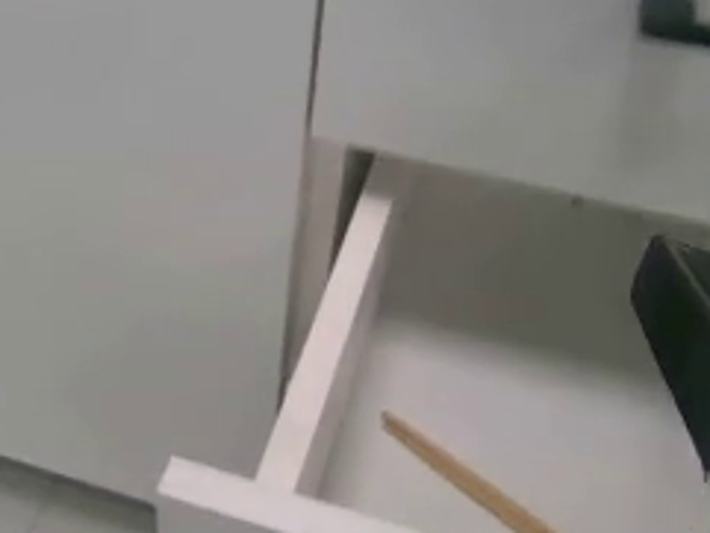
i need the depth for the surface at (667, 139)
It's roughly 47.2 centimeters from the lens.
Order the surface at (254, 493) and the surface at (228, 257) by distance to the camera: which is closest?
The closer one is the surface at (254, 493).
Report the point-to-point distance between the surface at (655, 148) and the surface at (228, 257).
Approximately 24.8 centimeters.
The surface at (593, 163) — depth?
About 48.8 centimeters.
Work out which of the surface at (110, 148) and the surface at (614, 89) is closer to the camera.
The surface at (614, 89) is nearer the lens.
